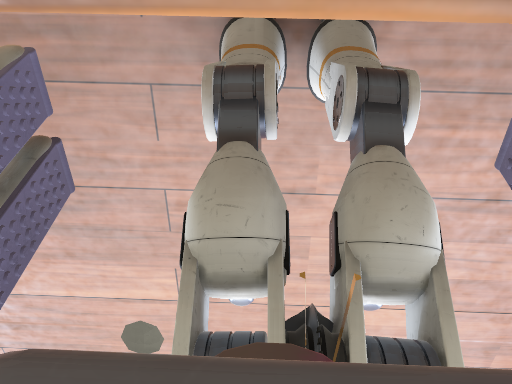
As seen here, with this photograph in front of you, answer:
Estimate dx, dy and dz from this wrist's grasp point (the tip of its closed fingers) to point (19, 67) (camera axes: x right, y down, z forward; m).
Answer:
(-0.061, -0.012, -0.018)

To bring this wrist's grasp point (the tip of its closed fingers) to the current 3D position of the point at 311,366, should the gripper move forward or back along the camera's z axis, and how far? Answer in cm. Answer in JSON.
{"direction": "back", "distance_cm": 10.8}

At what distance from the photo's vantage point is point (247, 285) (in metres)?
0.468

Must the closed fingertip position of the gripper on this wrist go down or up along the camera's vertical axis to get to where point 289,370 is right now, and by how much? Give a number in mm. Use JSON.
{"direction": "down", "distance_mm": 25}

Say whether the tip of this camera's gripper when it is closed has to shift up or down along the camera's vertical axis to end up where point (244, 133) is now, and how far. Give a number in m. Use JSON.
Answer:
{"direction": "up", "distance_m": 0.047}

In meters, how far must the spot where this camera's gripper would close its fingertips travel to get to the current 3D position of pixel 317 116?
0.939

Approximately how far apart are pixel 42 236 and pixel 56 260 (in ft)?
4.421

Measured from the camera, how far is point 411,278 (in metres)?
0.444

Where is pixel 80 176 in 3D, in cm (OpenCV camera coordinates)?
(-42.7, -3.8, 117.8)

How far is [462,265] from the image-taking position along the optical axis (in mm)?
1310

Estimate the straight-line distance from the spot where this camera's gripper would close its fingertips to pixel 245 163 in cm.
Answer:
36.1

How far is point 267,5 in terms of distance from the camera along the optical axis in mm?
181

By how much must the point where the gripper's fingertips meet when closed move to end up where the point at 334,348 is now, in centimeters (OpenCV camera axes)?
(6.0, 14.8, 27.3)

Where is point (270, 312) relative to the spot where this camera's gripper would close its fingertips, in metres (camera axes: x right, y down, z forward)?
(0.007, 0.121, 0.286)

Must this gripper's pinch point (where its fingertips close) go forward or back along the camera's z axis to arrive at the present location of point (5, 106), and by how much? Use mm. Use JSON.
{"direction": "back", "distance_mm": 24}

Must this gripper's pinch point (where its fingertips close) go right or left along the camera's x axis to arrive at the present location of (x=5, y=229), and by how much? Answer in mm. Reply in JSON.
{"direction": "left", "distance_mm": 62}

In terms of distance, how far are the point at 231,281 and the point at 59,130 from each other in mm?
800

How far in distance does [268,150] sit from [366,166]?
62.1cm

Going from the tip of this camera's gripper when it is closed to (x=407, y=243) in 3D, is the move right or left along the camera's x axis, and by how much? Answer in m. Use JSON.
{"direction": "right", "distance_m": 0.131}

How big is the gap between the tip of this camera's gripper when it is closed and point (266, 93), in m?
0.432
